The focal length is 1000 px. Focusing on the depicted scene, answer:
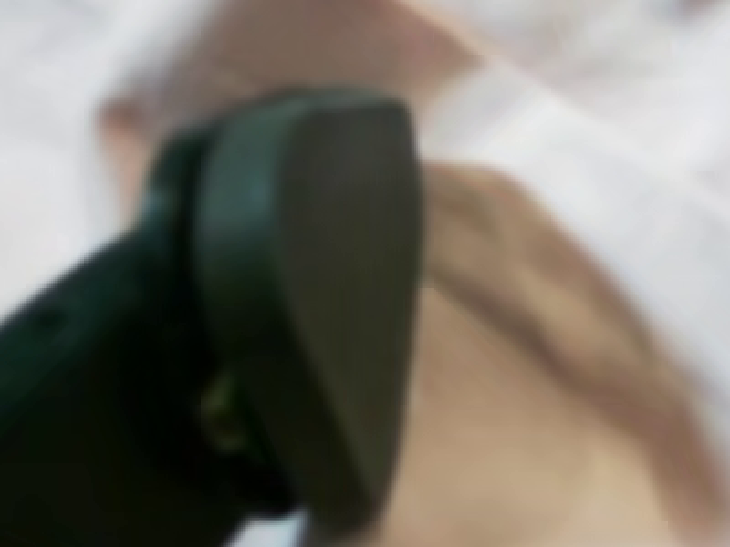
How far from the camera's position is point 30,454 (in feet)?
0.243

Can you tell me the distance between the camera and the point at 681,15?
100 millimetres

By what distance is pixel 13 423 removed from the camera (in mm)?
73

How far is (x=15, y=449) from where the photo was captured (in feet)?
0.240

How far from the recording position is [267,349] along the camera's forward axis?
0.263 feet

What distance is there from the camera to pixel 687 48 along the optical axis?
0.327ft

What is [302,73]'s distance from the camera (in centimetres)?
11.5

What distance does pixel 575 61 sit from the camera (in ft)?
0.343

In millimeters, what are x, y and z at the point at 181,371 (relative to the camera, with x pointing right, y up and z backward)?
(-13, -7, -85)

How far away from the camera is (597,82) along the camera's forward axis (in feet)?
0.338
